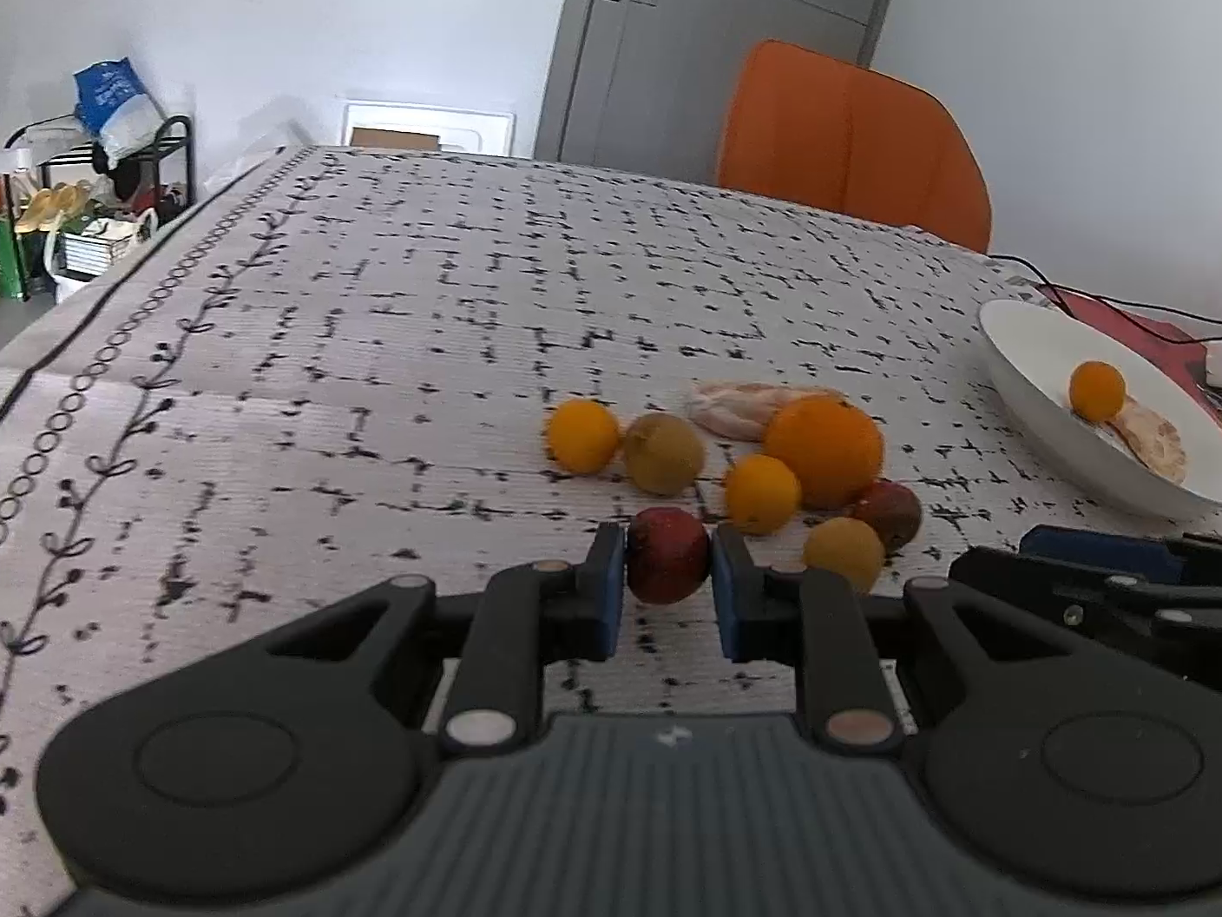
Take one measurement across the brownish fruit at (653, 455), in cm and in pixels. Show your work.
Physical span: about 2.7 cm
Endpoints: (621, 455), (706, 455)
Span in the image = 706 - 621 = 85 px
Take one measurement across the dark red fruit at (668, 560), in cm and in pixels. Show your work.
Physical span: about 2.2 cm
Endpoints: (668, 507), (668, 604)
Span in the image = 604 - 507 = 97 px
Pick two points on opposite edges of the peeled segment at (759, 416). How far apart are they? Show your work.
Physical span: about 2.3 cm
Endpoints: (758, 443), (762, 383)
Span in the image = sqrt((762 - 758)^2 + (443 - 383)^2) = 60 px
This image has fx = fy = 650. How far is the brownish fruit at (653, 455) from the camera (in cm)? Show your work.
Depth = focal length * physical span / span in the image = 650 * 2.7 / 85 = 20.6 cm
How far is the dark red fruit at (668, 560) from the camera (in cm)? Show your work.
Depth = focal length * physical span / span in the image = 650 * 2.2 / 97 = 14.7 cm
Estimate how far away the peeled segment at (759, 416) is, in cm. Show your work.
Depth = focal length * physical span / span in the image = 650 * 2.3 / 60 = 24.9 cm
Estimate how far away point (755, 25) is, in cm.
153.8
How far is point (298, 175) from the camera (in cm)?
37.4
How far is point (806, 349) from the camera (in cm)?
32.2
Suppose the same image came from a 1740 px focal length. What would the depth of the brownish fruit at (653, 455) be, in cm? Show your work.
Depth = focal length * physical span / span in the image = 1740 * 2.7 / 85 = 55.3 cm
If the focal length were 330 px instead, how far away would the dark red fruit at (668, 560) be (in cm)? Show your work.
Depth = focal length * physical span / span in the image = 330 * 2.2 / 97 = 7.5 cm
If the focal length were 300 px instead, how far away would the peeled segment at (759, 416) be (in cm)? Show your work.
Depth = focal length * physical span / span in the image = 300 * 2.3 / 60 = 11.5 cm
